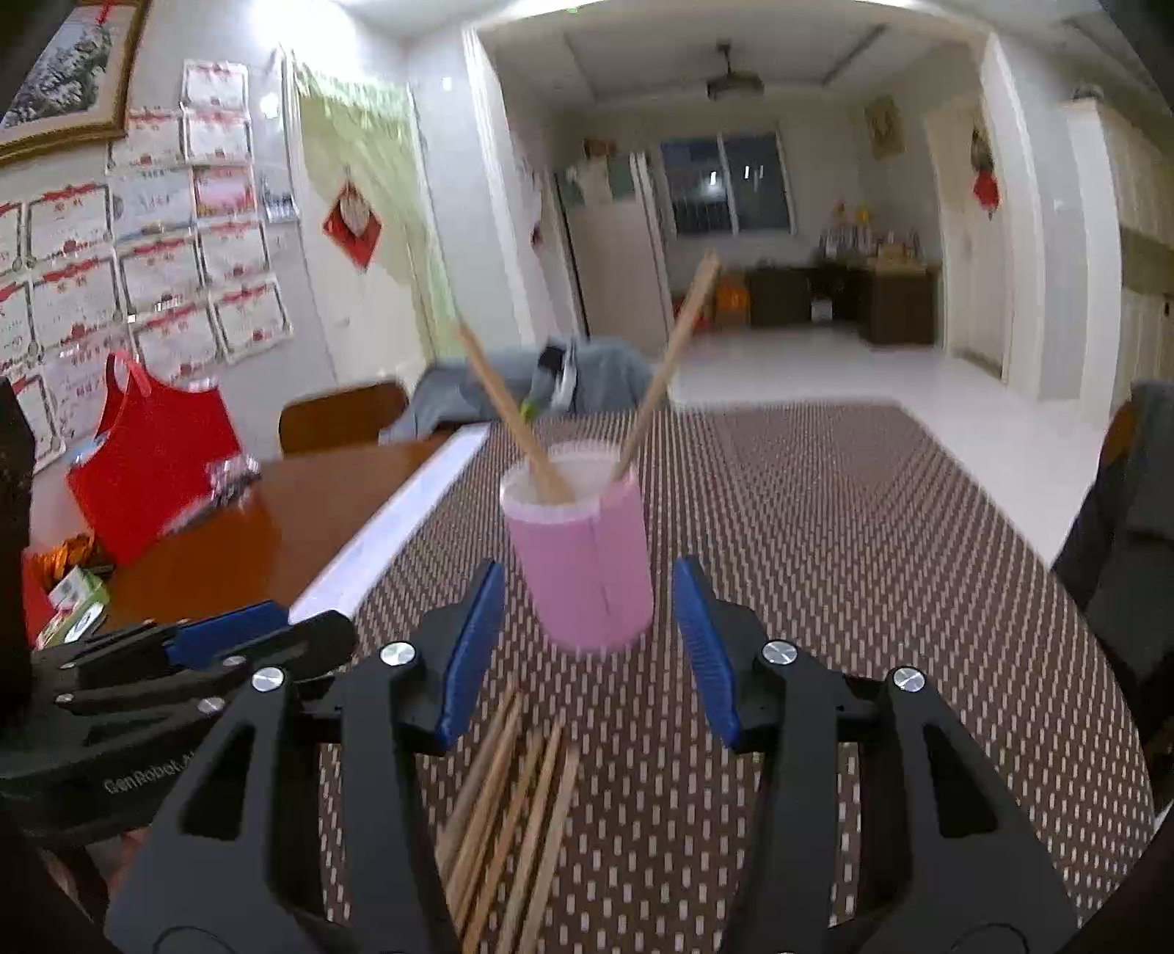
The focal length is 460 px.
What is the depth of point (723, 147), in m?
3.981
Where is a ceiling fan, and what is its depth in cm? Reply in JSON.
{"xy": [735, 84], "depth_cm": 258.9}
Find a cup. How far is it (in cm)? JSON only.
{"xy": [585, 551], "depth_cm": 25.2}
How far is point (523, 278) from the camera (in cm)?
230.4
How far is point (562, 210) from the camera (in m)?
3.507
